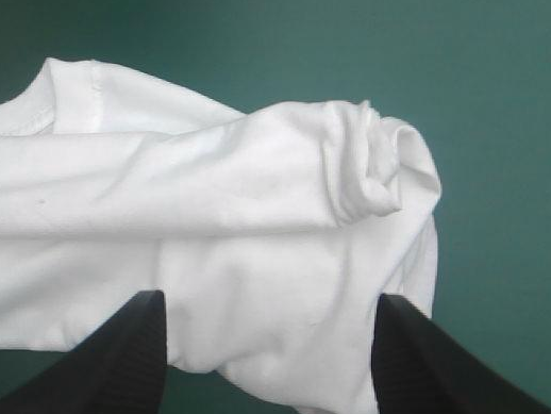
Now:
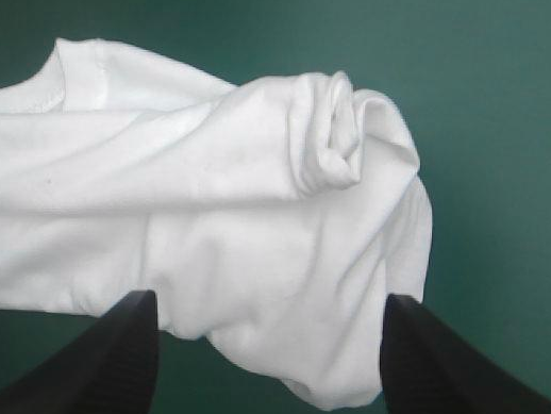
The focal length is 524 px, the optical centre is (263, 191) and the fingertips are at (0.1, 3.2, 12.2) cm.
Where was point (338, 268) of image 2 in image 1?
[368, 294]
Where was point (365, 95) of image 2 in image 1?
[394, 123]
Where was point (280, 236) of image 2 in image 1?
[305, 262]
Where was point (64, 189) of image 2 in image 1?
[62, 213]
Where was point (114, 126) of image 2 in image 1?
[118, 148]
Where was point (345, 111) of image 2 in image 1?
[381, 139]
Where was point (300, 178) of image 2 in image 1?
[339, 205]
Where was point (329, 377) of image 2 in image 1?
[356, 402]
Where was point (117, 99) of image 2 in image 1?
[114, 122]
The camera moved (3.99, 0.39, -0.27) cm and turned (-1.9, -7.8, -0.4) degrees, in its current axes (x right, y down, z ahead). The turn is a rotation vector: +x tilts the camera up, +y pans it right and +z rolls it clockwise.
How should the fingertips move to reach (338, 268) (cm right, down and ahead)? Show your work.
In image 1: (368, 294)
Lens distortion: small
Corrected for the turn = (368, 294) rotated by (1.9, 7.8, 0.4) degrees = (443, 281)
Parallax in x = 443 - 338 = 105 px
Pixels from centre = 443 - 263 = 180 px
Depth = (focal length * move right - pixels from centre * move ahead) / parallax = (524 * 3.99 - 180 * (-0.27)) / 105 = (2090.76 - (-48.6)) / 105 = 2139.36 / 105 = 20.4 cm
Right of the camera = (x - centre x) * depth / focal length = (338 - 263) * 20.4 / 524 = 2.9 cm
Down from the camera = (y - centre y) * depth / focal length = (268 - 191) * 20.4 / 524 = 3.0 cm
Offset = (right, down, depth) - fingertips = (2.9, 3.0, 20.4) - (0.1, 3.2, 12.2) = (2.8, -0.2, 8.2) cm
Between the fingers? no
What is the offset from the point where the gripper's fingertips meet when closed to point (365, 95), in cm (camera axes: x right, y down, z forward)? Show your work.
In image 1: (394, 123)
Lens distortion: small
Corrected for the turn = (394, 123) rotated by (1.9, 7.8, 0.4) degrees = (474, 103)
Parallax in x = 474 - 365 = 109 px
Pixels from centre = 474 - 263 = 211 px
Depth = (focal length * move right - pixels from centre * move ahead) / parallax = (524 * 3.99 - 211 * (-0.27)) / 109 = (2090.76 - (-56.97)) / 109 = 2147.73 / 109 = 19.7 cm
Right of the camera = (x - centre x) * depth / focal length = (365 - 263) * 19.7 / 524 = 3.8 cm
Down from the camera = (y - centre y) * depth / focal length = (95 - 191) * 19.7 / 524 = -3.6 cm
Offset = (right, down, depth) - fingertips = (3.8, -3.6, 19.7) - (0.1, 3.2, 12.2) = (3.7, -6.8, 7.5) cm
Between the fingers? no
